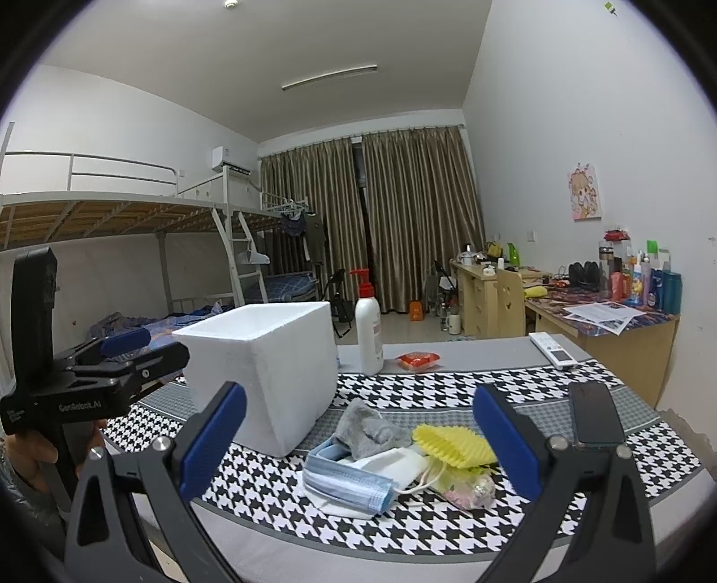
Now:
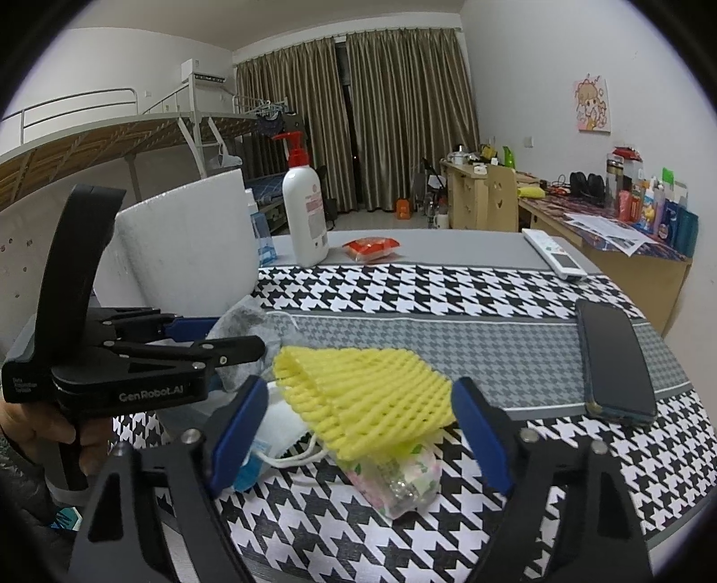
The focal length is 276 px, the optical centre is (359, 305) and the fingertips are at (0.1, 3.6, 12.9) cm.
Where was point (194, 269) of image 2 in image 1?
[303, 379]
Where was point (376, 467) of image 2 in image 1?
[464, 482]
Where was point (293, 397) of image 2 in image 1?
[432, 449]
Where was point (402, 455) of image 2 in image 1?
[476, 475]
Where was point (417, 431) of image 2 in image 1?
[485, 459]
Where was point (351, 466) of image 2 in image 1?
[448, 487]
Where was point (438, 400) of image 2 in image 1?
[488, 447]
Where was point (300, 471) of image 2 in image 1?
[411, 499]
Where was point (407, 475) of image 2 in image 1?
[480, 482]
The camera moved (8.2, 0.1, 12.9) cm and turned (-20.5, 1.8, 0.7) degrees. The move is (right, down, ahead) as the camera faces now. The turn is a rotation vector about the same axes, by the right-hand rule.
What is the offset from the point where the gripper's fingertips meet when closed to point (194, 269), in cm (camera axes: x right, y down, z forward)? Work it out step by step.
In image 1: (303, 379)
Lens distortion: too large to triangulate
Depth ~ 23.8 cm
Right of the camera ~ -16.5 cm
Down from the camera ~ -3.6 cm
From the fingertips = (right, down, depth) - fingertips = (-16.5, -3.6, 23.8) - (0.1, 3.6, 12.9) = (-16.6, -7.2, 10.9) cm
Would the fingertips close on that exact spot? no
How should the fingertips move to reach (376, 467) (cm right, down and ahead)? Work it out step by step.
In image 1: (464, 482)
Lens distortion: too large to triangulate
Depth ~ 11.9 cm
Right of the camera ~ 0.9 cm
Down from the camera ~ 8.0 cm
From the fingertips = (right, down, depth) - fingertips = (0.9, 8.0, 11.9) - (0.1, 3.6, 12.9) = (0.8, 4.4, -1.0) cm
Would the fingertips close on that exact spot? no
